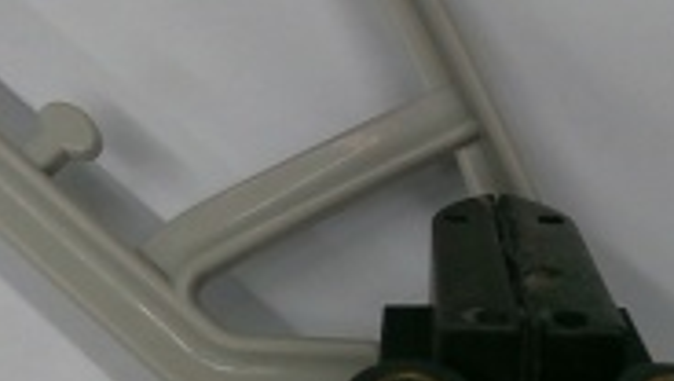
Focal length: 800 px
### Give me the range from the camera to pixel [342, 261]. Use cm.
13.1 cm

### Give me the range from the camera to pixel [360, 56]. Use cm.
14.6 cm

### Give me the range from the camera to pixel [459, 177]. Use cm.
13.6 cm

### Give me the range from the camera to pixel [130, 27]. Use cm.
15.0 cm

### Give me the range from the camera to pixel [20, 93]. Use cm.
14.7 cm

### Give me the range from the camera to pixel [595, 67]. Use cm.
14.2 cm

